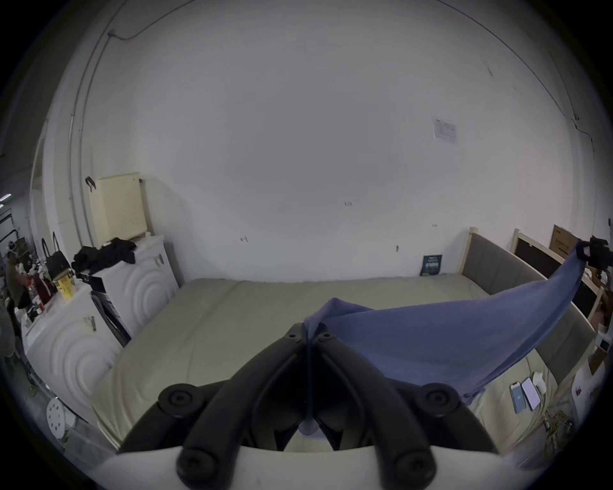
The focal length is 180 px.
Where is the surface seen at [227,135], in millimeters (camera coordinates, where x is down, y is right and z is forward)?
(-654, -467, 881)

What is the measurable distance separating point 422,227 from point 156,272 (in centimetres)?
178.1

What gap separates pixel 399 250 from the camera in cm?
109.6

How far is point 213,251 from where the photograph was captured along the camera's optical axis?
1.168m

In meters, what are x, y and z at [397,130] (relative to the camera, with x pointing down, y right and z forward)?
(-0.665, 0.523, 0.823)

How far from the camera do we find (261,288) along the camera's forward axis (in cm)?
105.6

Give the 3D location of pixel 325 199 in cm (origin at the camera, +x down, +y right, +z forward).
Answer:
(-26.1, 11.0, 100.8)

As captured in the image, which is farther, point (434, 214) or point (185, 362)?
point (434, 214)

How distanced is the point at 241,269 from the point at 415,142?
1404mm

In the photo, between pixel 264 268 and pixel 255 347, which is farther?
pixel 264 268

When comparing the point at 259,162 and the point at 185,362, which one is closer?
the point at 185,362

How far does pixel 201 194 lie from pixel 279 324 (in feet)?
3.028

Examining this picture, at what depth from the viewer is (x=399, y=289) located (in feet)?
3.187

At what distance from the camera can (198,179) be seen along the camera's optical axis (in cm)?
98.4

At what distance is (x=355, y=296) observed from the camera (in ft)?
3.139

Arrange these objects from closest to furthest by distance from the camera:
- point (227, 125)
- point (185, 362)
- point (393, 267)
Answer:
point (185, 362)
point (227, 125)
point (393, 267)

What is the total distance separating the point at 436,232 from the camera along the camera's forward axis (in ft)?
3.388

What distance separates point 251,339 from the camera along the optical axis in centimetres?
69.0

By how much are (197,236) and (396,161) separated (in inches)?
54.09

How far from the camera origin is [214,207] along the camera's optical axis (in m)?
1.052

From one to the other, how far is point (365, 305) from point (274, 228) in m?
0.681

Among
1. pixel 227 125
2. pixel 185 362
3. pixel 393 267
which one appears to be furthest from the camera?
pixel 393 267

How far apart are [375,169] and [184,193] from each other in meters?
1.224
